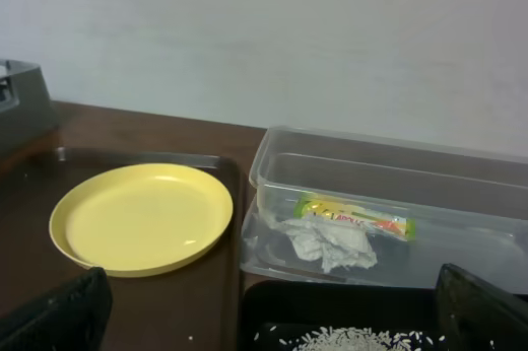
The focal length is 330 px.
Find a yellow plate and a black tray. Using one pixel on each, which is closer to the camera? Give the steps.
Yellow plate: pixel (141, 218), depth ≈ 36.9 cm
Black tray: pixel (173, 322), depth ≈ 26.5 cm
Depths: 26.5 < 36.9
Closer to the camera: black tray
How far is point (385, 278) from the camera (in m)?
0.321
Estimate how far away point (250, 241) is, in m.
0.345
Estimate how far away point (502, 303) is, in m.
0.067
